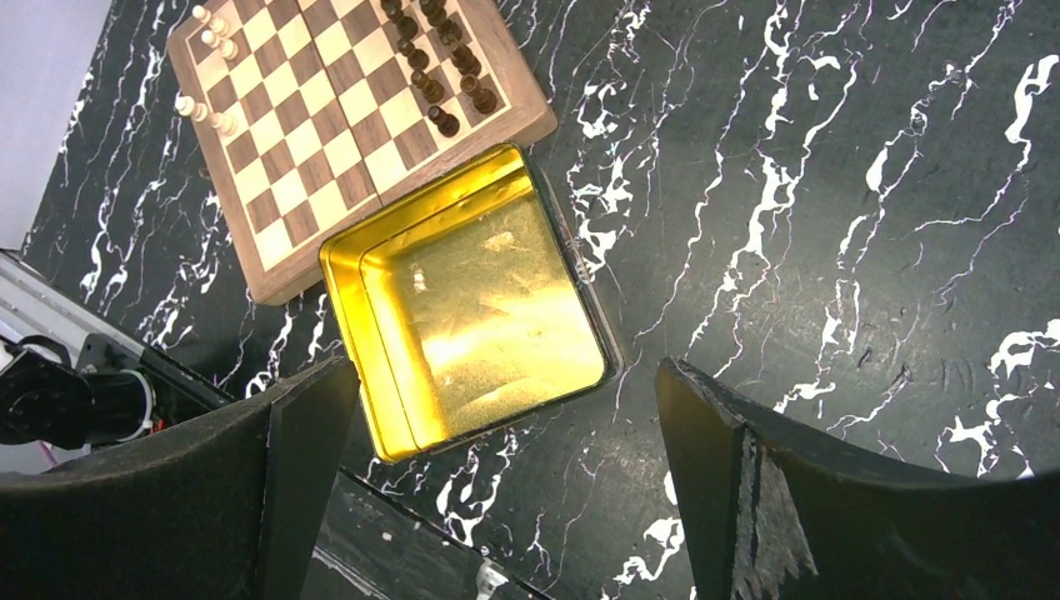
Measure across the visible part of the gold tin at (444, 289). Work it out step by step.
Physical span ≈ 17.6 cm
Edge pixels: (406, 196), (500, 422)
Span in pixels = sqrt((500 - 406)^2 + (422 - 196)^2) = 245 px
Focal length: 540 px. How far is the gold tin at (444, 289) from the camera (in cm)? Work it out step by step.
Depth = focal length * physical span / span in pixels = 540 * 17.6 / 245 = 38.8 cm
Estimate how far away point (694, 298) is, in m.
0.356
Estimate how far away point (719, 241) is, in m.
0.354
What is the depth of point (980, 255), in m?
0.306
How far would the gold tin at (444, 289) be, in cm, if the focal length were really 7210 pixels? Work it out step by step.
Depth = focal length * physical span / span in pixels = 7210 * 17.6 / 245 = 517.9 cm
